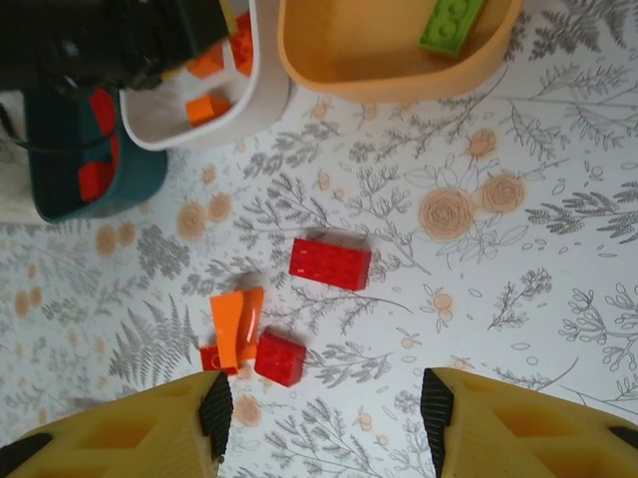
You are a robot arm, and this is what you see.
If pixel rows were numbered from the bottom of the photo upward, which of the orange brick at (206, 109) or the lime green lego at (453, 19) would sit on a lower-numbered row?
the orange brick
To set a sponge in the same half of the image as the orange brick at (206, 109), should the robot put it in the right or left half?
left
If the orange brick at (206, 109) and the lime green lego at (453, 19) swapped places, on which side of the orange brick at (206, 109) would the lime green lego at (453, 19) then be in the image, right or left?
left
